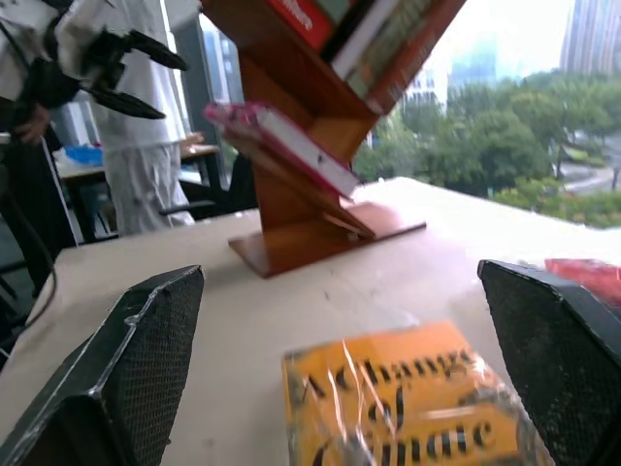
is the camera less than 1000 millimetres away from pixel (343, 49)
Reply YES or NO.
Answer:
YES
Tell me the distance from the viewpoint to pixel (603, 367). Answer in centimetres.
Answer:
It's 6.0 centimetres away.
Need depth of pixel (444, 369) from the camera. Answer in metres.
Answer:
Depth: 0.281 metres.
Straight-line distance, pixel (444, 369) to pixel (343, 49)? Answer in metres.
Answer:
They're about 0.394 metres apart.
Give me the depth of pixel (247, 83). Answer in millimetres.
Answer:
600 millimetres from the camera.
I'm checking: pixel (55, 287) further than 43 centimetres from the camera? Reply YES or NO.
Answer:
YES
